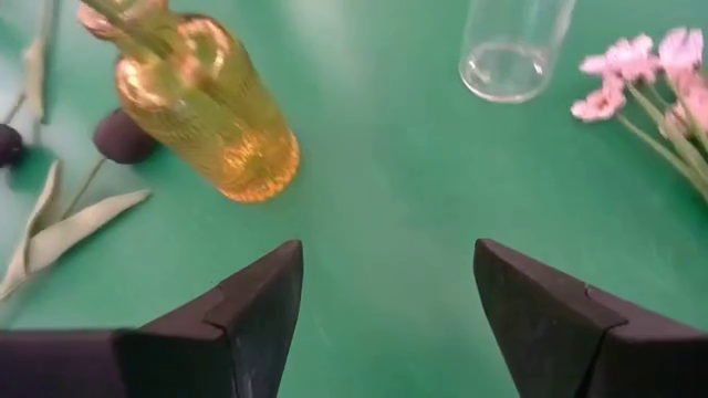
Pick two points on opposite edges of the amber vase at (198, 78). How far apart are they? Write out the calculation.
Physical size ≈ 6.3 cm
Edge pixels: (145, 132), (238, 40)
Apparent size = √((238 - 145)² + (132 - 40)²) = 131 px
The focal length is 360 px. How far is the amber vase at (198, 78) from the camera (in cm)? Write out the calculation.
Depth = focal length · physical size / apparent size = 360 · 6.3 / 131 = 17.3 cm
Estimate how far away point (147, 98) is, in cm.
15.9
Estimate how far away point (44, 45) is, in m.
0.375
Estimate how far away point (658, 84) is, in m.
0.221
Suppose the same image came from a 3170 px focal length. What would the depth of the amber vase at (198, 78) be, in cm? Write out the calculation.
Depth = focal length · physical size / apparent size = 3170 · 6.3 / 131 = 152.5 cm
